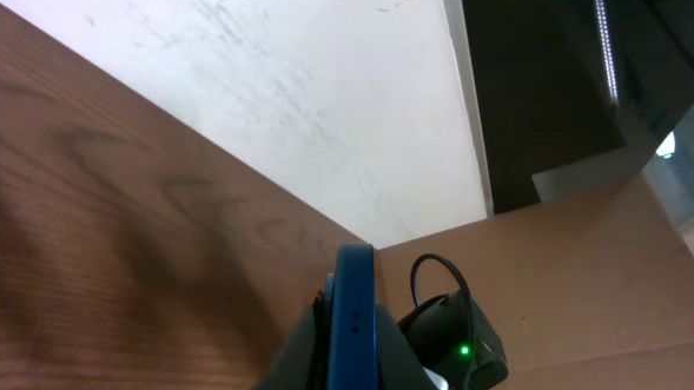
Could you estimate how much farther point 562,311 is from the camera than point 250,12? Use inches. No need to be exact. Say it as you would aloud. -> twenty-three inches
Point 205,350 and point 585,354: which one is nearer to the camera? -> point 205,350
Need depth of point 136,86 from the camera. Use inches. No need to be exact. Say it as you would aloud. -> seventeen inches
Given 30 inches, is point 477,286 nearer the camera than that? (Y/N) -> N
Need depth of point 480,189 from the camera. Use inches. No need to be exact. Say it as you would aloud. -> thirty-seven inches
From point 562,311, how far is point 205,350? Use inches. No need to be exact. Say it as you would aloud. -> thirty-five inches
